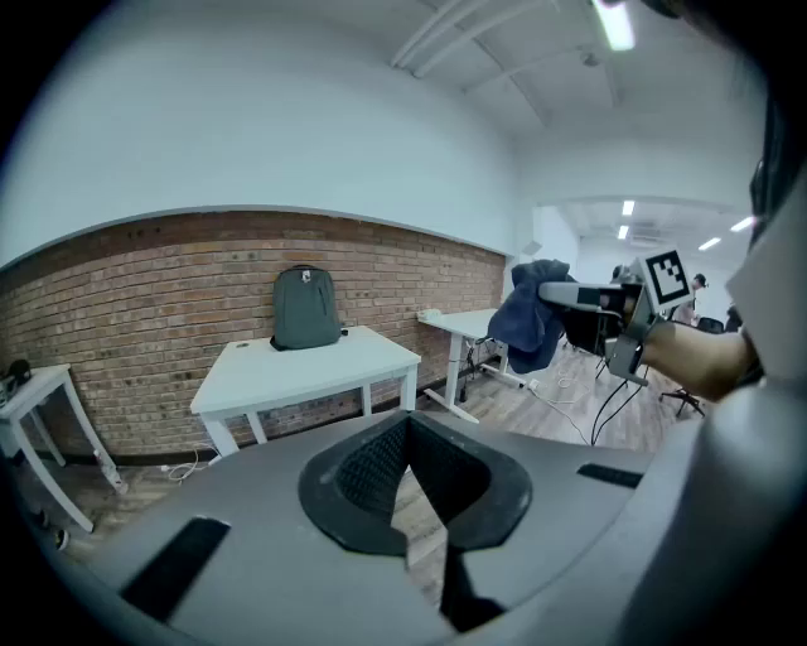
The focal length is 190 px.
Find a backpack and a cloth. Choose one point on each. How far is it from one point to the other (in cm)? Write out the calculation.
Backpack: at (305, 308), depth ≈ 79.4 cm
Cloth: at (531, 314), depth ≈ 23.2 cm
Gap in the image plane ≈ 62.6 cm
Depth gap = 79.4 - 23.2 = 56.2 cm
Distance = √(gap in the image plane² + depth gap²) = √(62.6² + 56.2²) = 84.1 cm
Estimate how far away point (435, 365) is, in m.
1.743
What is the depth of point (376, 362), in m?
0.713
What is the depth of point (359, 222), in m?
1.093
